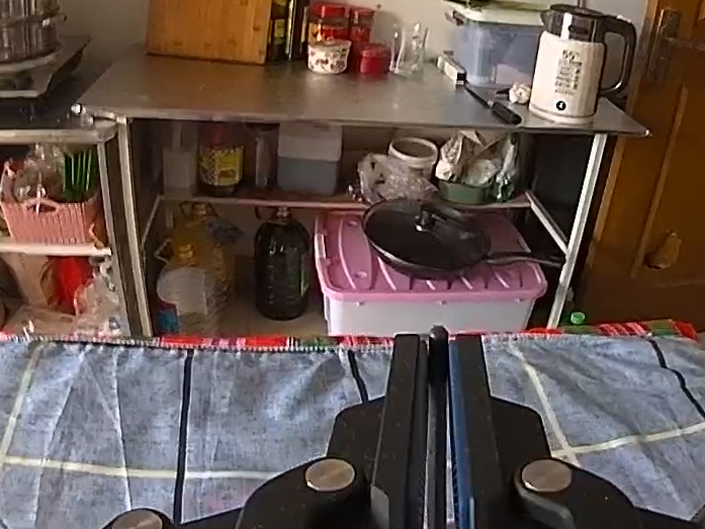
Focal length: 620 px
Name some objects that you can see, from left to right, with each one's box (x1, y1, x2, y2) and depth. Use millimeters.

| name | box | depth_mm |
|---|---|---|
| clear plastic container | [162, 121, 197, 198] | 1436 |
| clear plastic container | [245, 123, 278, 190] | 1541 |
| dark glass bottle | [254, 208, 313, 321] | 1610 |
| clear plastic container | [277, 122, 342, 195] | 1528 |
| pink storage box | [315, 210, 546, 336] | 1353 |
| black frying pan | [362, 199, 560, 278] | 1419 |
| clear plastic container | [448, 5, 542, 87] | 1431 |
| white electric kettle | [530, 4, 636, 122] | 1268 |

